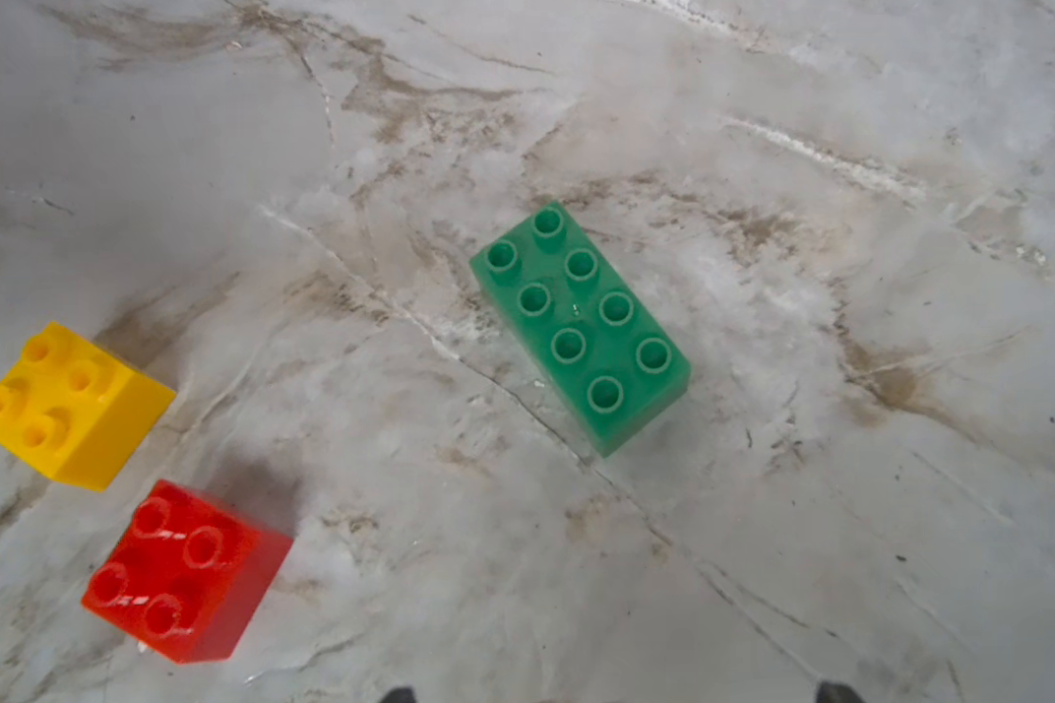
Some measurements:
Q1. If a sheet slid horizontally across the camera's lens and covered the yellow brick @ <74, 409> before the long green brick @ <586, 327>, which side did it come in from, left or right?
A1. Left.

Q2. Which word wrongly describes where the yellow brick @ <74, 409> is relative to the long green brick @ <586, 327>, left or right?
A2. Right.

